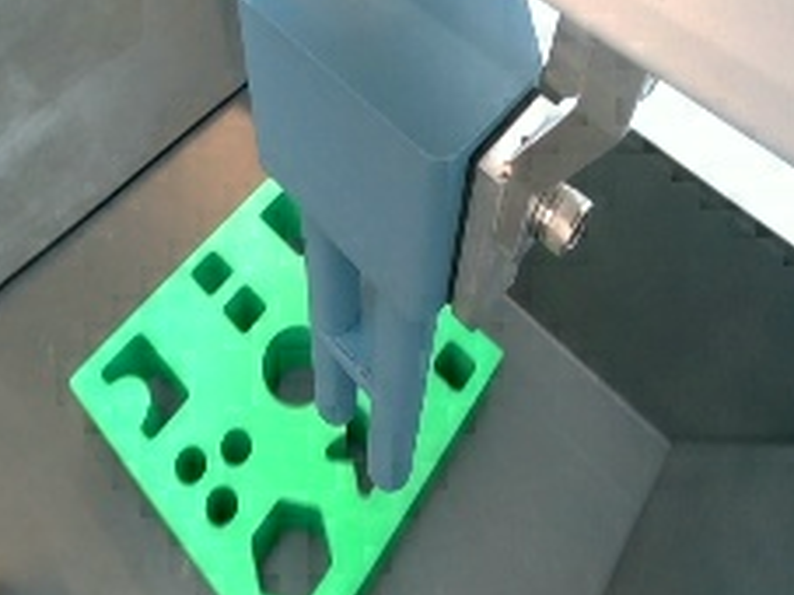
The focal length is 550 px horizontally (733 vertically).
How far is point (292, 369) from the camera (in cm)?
45.7
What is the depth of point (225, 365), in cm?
40.4
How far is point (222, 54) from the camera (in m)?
0.593
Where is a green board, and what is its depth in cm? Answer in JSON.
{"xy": [201, 393], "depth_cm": 39.4}
